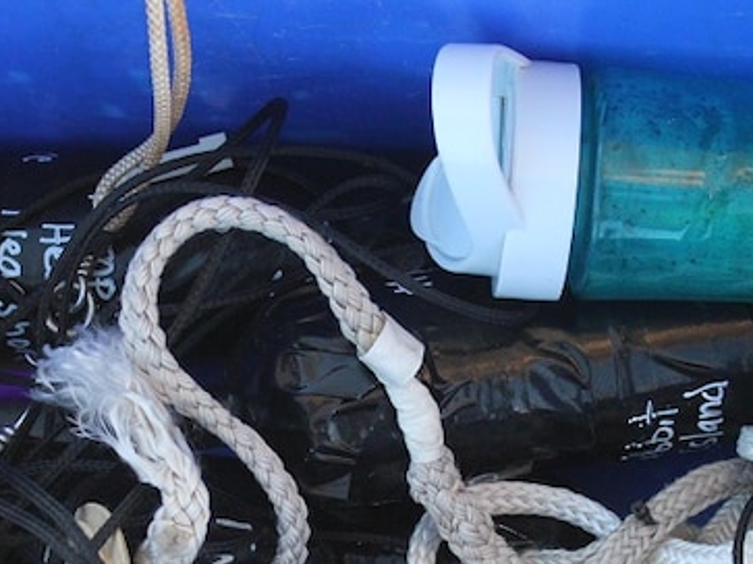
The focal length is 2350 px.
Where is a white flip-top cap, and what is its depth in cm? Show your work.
Pixel: (503, 168)
Edge pixels: (498, 46), (509, 297)
Size in pixels = sqrt((509 - 498)**2 + (297 - 46)**2) = 251 px
Physical size ~ 7.2 cm
Distance from the camera = focal length * physical size / size in pixels = 2350 * 7.2 / 251 = 67.4 cm
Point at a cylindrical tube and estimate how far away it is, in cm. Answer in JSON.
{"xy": [623, 378], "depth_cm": 69.5}
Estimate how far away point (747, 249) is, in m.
0.687
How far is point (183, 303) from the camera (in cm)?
71.6
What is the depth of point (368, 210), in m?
0.723
